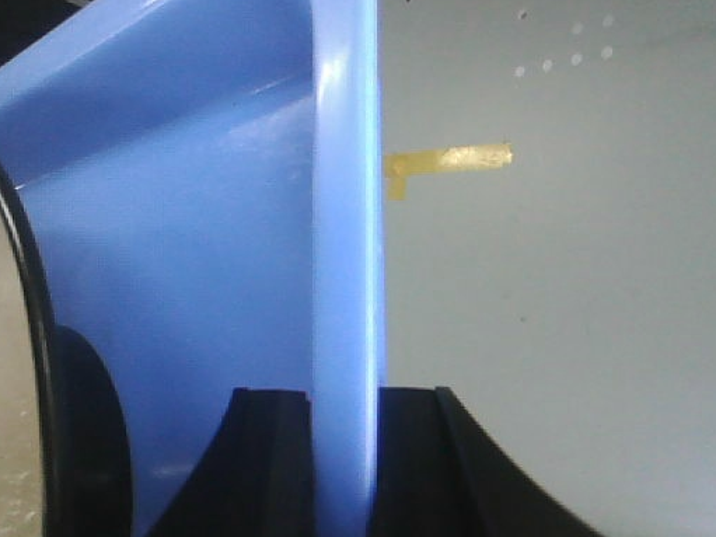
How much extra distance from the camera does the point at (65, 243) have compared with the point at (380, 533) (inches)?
about 6.4 inches

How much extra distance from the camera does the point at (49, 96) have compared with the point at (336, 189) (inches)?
about 3.4 inches

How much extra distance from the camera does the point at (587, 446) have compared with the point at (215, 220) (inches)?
about 35.1 inches

